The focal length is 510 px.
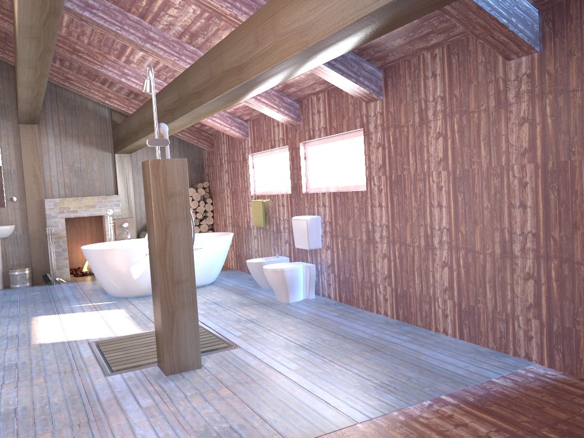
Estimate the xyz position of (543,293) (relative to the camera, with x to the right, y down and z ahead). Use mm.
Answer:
(1584, 472, 3182)

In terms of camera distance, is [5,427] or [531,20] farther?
[531,20]

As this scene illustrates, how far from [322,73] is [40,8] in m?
2.16

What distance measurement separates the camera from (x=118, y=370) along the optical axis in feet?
11.9

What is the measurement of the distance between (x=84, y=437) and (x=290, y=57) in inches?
92.7

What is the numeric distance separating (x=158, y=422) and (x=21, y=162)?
644 cm

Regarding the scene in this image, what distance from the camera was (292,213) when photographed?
241 inches

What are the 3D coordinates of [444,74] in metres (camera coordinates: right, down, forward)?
(1.14, -1.08, 3.77)

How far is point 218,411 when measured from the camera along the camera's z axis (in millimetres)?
2845

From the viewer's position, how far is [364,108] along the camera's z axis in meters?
4.68

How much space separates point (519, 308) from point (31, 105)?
5.97m

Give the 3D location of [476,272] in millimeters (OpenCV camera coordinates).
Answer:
(1332, 385, 3652)

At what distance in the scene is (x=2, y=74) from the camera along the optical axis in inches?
302

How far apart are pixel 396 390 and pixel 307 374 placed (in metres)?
0.61

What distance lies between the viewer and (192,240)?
3.52 m

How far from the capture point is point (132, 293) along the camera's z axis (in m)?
6.18

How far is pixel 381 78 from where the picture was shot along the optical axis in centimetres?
441

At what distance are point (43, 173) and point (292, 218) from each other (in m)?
4.55

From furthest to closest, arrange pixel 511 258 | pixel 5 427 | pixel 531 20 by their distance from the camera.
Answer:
pixel 511 258, pixel 531 20, pixel 5 427

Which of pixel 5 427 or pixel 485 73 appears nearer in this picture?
pixel 5 427

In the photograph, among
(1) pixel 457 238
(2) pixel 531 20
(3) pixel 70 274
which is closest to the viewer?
(2) pixel 531 20

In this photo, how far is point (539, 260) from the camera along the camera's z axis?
3.19 metres
